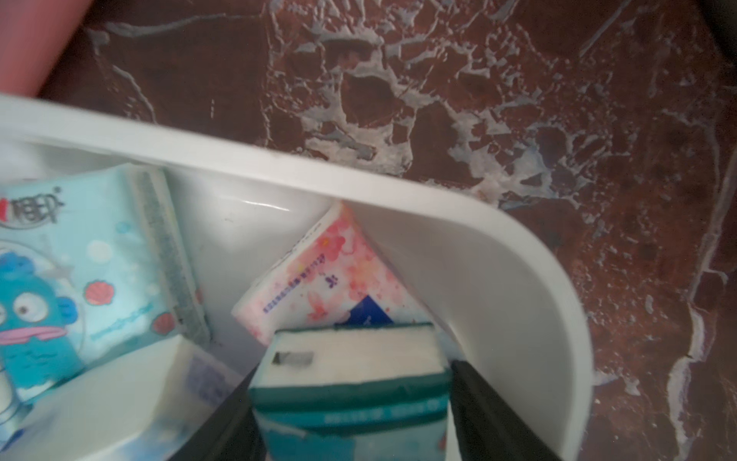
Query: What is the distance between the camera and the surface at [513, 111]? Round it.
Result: About 5 in.
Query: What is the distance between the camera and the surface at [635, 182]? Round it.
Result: About 5 in.
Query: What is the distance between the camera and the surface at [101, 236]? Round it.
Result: About 3 in.
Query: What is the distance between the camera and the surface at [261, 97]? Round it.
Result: About 4 in.
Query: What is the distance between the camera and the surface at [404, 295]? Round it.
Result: About 4 in.
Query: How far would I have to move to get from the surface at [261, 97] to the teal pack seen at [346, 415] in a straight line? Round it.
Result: About 4 in.
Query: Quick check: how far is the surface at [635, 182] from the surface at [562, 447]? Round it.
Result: About 5 in.
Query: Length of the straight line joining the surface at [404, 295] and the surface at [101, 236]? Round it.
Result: About 4 in.
